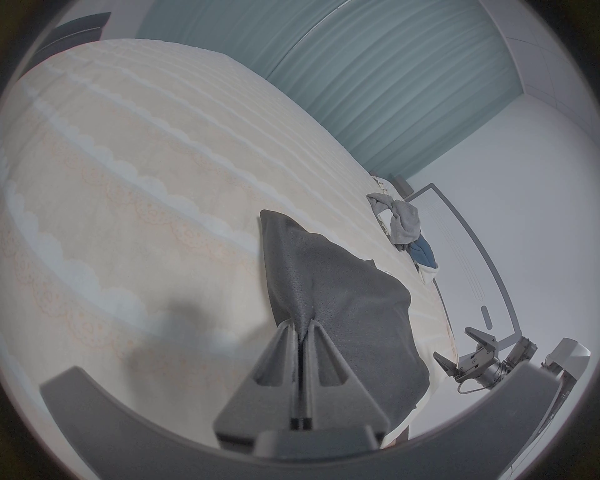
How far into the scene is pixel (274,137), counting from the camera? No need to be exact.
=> 27 cm
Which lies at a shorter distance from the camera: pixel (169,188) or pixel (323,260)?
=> pixel (169,188)
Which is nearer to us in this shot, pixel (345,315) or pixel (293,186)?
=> pixel (345,315)
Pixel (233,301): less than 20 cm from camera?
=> yes
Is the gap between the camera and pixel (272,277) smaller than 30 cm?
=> yes
